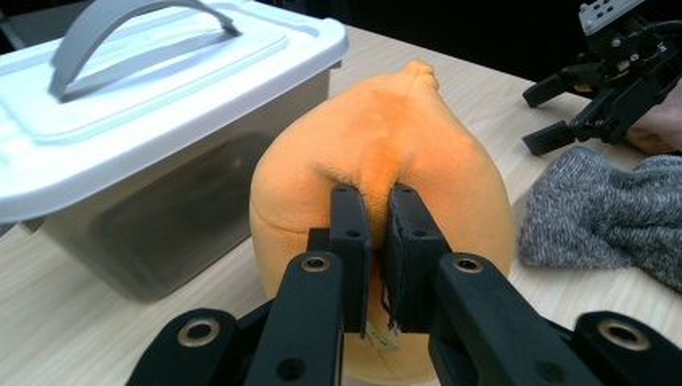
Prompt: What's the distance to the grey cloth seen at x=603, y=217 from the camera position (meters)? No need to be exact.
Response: Approx. 0.25 meters

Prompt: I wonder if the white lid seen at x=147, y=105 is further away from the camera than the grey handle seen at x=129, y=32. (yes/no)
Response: No

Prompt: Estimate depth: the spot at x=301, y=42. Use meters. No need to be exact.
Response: Approx. 0.24 meters

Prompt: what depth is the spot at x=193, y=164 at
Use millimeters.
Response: Approx. 204 millimeters

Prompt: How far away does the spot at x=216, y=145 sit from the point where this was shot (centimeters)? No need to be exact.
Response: Approx. 21 centimeters

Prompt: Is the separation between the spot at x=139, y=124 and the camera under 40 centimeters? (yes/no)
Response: Yes

